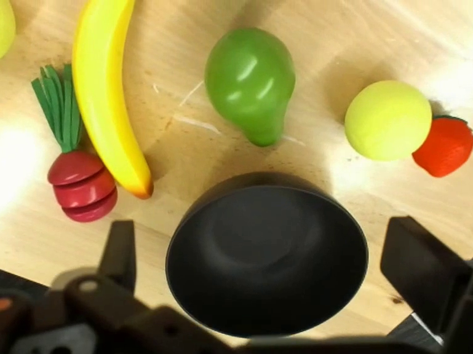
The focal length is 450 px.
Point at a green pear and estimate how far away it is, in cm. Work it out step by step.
Position in the image: (251, 80)
Endpoints: (236, 127), (262, 30)
Span in pixels = √((262 − 236)² + (127 − 30)²) = 100 px
Physical span ≈ 6.5 cm
Distance = focal length × physical span ÷ span in pixels = 450 × 6.5 ÷ 100 = 29.2 cm
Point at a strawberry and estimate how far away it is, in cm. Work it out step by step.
Position in the image: (448, 147)
Endpoints: (430, 174), (462, 119)
Span in pixels = √((462 − 430)² + (174 − 119)²) = 64 px
Physical span ≈ 4.7 cm
Distance = focal length × physical span ÷ span in pixels = 450 × 4.7 ÷ 64 = 33.0 cm
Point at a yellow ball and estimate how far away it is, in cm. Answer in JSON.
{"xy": [387, 120], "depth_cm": 32.2}
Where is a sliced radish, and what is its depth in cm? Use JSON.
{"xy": [83, 188], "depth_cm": 36.4}
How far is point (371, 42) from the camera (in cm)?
34.3
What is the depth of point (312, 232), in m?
0.418
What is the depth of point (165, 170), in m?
0.404
